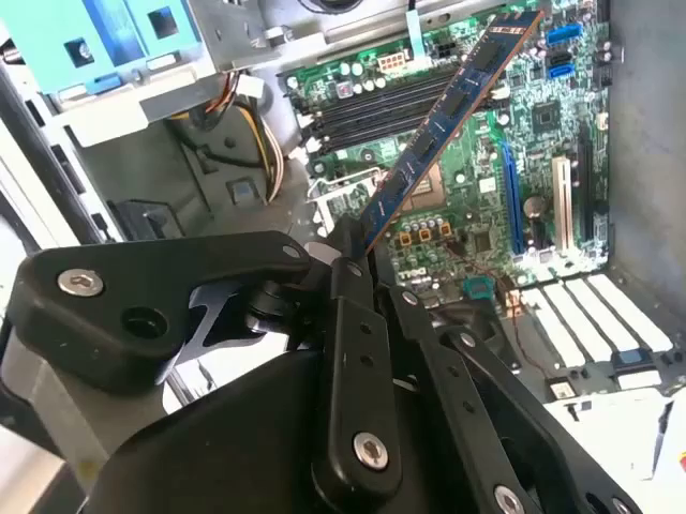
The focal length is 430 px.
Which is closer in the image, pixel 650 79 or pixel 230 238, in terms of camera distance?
pixel 230 238

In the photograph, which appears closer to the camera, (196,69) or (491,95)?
(196,69)

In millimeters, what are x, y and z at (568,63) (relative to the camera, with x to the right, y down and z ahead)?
(173, -147, 320)

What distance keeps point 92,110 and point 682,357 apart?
15.98 inches

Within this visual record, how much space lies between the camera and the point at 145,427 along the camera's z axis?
0.061 metres

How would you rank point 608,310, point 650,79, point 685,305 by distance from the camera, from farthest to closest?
point 608,310, point 685,305, point 650,79

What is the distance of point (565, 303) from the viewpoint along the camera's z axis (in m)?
0.380

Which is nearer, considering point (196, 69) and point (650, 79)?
point (196, 69)

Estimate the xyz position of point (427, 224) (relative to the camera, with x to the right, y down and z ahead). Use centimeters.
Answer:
(7.7, -2.9, 38.4)

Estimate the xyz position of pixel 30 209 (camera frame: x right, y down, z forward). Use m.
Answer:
(-0.168, -0.025, 0.226)

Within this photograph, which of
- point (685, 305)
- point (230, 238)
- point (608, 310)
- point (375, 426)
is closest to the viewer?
point (375, 426)

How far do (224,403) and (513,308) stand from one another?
0.366m

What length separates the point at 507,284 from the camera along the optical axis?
403 millimetres

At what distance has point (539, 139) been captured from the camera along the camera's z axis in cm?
35.0

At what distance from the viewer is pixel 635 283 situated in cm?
36.7

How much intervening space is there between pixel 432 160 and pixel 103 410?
4.26 inches

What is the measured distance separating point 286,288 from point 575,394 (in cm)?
25.5

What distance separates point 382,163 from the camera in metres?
0.364

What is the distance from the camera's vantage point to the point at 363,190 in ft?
1.234

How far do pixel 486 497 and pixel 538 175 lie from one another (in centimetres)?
35.1

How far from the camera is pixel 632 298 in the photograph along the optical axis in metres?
0.362

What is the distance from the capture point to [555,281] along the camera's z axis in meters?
0.409
